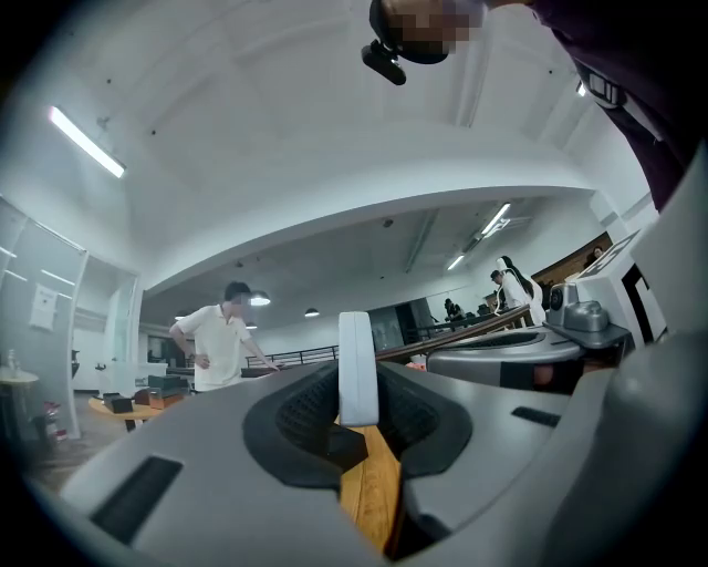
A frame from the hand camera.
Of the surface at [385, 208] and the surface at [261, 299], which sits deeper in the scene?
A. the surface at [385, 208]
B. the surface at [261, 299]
B.
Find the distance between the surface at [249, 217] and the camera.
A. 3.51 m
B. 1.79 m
B.
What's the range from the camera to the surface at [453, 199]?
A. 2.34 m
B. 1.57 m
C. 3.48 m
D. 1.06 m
B.
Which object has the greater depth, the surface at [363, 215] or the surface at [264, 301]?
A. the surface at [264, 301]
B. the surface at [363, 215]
A.
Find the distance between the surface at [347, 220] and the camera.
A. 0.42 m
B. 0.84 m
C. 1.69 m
C.
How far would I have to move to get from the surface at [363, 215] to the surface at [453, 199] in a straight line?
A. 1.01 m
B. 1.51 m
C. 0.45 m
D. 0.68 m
A.
